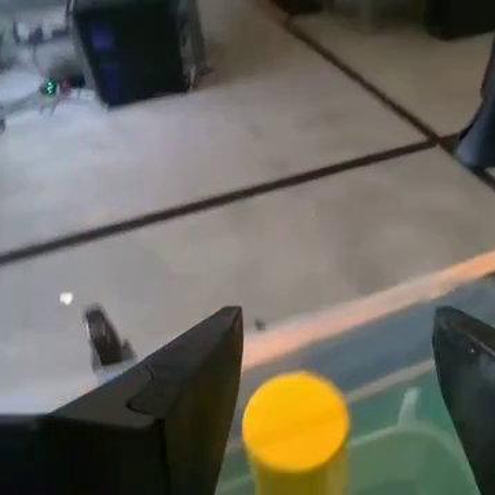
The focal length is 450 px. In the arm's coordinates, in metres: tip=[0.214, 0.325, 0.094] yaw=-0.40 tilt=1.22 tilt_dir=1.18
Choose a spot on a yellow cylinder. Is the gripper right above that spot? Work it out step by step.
Yellow cylinder: at (297, 421)
Going straight down, the gripper lands at: (341, 402)
Gap right in the image ≈ -0.013 m
Gap up in the image ≈ -0.005 m
Image right, in the arm's axes = (cos(yaw), sin(yaw)) = (cos(-0.40), sin(-0.40)) = (0.921, -0.389)
Image up, in the arm's axes = (-sin(yaw), cos(yaw)) = (0.389, 0.921)
Move = gap right · image right + gap up · image up = -0.013 · (0.921, -0.389) + (-0.005) · (0.389, 0.921) = (-0.014, 0.000) m
Goal = tip + move = (0.214, 0.325) + (-0.014, 0.000) = (0.200, 0.325) m
Distance to move = √((-0.014)² + 0.000²) = 0.014 m
Lined up (within 0.02 m)? 0.014 < 0.02, so yes
